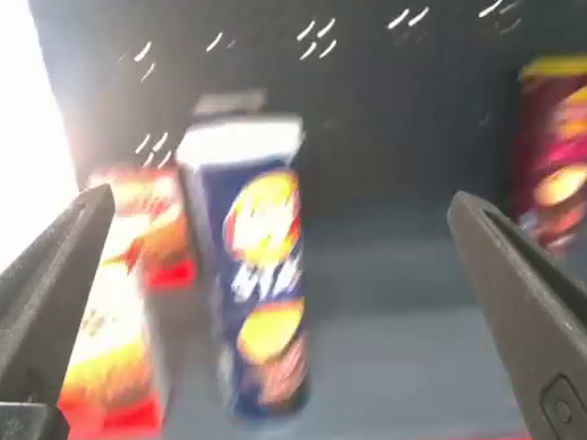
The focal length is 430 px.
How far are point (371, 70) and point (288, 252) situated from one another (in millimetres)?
304

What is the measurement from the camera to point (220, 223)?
0.763 ft

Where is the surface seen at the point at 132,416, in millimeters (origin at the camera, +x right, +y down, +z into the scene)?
(-107, 131, 273)

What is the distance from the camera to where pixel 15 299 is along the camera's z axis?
0.08m

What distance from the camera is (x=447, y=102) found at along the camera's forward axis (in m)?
0.51

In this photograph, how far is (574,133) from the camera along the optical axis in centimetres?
45.1

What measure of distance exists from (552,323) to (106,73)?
0.47 m

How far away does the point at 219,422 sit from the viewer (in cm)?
28.7

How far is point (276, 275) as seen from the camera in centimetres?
24.8

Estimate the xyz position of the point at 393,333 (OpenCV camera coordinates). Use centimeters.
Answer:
(8.2, 9.5, 36.7)

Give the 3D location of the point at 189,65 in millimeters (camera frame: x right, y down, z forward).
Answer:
(-110, -163, 448)

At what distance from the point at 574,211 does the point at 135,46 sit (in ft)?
1.60

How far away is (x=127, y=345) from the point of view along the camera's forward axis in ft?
0.83

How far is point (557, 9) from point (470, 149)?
6.25 inches

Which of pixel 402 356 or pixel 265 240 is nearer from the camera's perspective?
pixel 265 240

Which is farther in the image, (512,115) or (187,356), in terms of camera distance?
(512,115)

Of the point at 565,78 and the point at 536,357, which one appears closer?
the point at 536,357

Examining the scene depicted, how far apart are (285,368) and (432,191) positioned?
34.9cm

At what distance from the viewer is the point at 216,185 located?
22.7 centimetres

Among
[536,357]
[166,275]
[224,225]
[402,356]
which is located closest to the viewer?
[536,357]

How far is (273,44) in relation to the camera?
1.480ft

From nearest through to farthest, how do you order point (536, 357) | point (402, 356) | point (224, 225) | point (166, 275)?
point (536, 357) < point (224, 225) < point (402, 356) < point (166, 275)

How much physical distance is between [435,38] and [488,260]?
43.3cm
